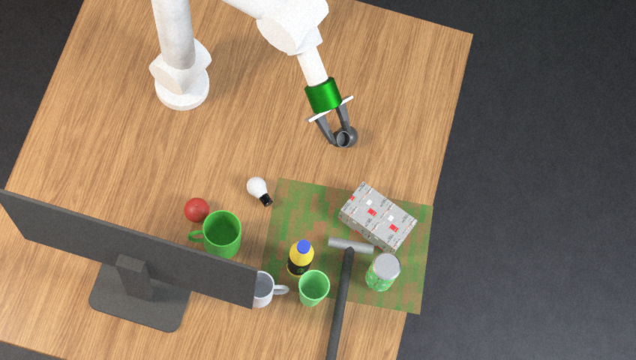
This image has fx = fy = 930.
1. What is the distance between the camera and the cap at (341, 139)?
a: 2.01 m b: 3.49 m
a
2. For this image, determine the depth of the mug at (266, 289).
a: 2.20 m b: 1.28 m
a
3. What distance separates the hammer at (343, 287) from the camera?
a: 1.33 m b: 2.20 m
b
